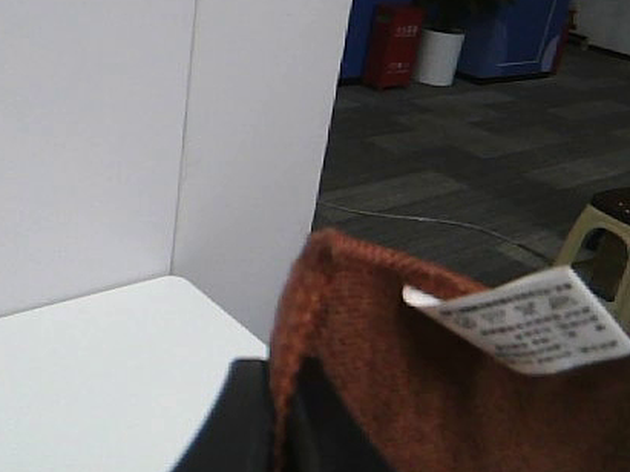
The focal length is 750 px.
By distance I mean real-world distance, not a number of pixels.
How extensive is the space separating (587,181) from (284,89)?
3.42 m

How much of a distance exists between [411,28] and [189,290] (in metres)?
4.32

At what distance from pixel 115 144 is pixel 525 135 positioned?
4210 millimetres

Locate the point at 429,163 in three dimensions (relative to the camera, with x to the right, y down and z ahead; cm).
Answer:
(63.1, -40.2, 420.1)

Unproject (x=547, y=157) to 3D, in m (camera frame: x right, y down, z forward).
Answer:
(1.392, -0.476, 4.633)

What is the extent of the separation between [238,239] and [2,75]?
0.57 meters

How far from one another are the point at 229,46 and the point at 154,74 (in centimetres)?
14.6

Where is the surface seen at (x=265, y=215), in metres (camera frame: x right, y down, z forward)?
(-0.093, -0.039, 1.428)

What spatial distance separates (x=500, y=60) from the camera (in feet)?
18.61

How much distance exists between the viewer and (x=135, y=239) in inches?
47.40

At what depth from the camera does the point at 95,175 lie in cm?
109.7

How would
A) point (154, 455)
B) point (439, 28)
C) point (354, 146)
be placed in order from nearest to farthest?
1. point (154, 455)
2. point (354, 146)
3. point (439, 28)

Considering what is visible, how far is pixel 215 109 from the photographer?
121.9 centimetres

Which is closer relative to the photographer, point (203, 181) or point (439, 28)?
point (203, 181)

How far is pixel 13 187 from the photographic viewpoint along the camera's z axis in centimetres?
100.5

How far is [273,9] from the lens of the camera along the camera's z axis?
1.22m

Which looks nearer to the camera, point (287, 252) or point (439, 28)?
point (287, 252)

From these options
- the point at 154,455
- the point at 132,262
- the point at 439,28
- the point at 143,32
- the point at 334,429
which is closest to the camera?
the point at 334,429

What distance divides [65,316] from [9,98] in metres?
0.33

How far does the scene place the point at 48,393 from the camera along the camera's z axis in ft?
3.11

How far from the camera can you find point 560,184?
4243mm

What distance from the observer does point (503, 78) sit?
5.93m

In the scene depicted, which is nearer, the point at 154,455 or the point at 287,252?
the point at 154,455
